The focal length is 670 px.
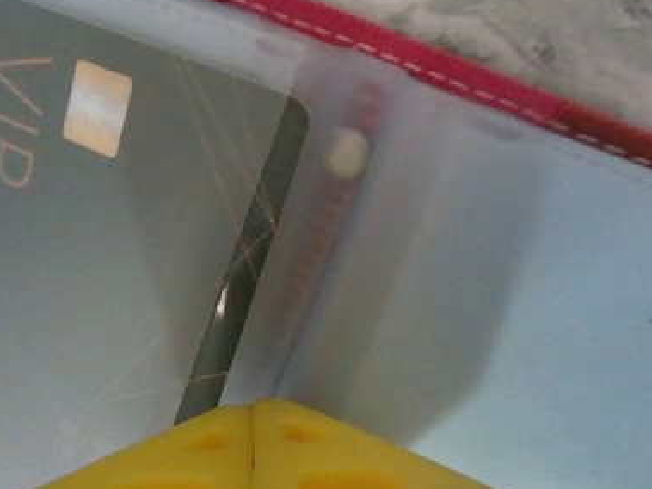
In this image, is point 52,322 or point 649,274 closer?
point 649,274

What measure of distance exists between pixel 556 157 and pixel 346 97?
0.083 feet

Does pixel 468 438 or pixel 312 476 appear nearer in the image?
pixel 312 476

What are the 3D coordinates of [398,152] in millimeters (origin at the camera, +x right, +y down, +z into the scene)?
(9, -11, 84)

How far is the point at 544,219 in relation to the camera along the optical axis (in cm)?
8.3

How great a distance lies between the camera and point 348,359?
0.095 metres

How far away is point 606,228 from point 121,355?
70mm

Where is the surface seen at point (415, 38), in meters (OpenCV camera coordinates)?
(0.011, -0.025, 0.082)

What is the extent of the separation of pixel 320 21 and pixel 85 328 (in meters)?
0.059

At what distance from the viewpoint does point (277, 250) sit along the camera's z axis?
9.2 cm

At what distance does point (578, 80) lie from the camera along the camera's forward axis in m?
0.080

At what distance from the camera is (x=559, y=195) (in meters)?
0.081

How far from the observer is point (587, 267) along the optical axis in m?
0.084

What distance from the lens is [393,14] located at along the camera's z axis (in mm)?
82

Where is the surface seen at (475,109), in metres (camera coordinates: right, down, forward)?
(0.017, -0.016, 0.080)

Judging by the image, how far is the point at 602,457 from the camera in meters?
0.092

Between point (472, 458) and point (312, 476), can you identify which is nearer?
point (312, 476)

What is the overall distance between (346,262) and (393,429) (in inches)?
0.98

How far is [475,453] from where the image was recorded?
9.5cm
